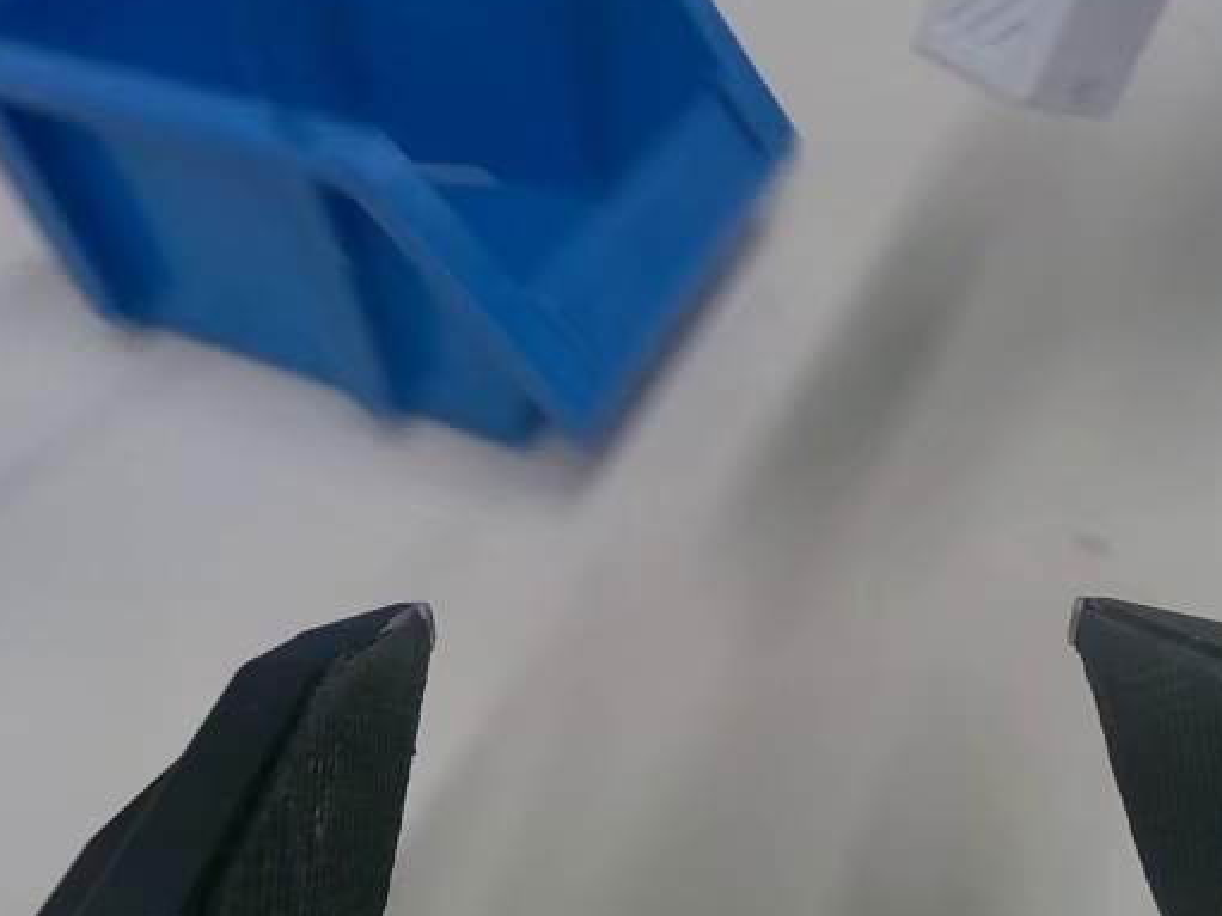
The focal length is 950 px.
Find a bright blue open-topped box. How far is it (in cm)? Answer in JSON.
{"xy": [393, 185], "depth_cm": 17.2}
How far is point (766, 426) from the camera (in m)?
0.231
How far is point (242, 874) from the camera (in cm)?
6.1
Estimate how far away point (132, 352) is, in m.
0.263
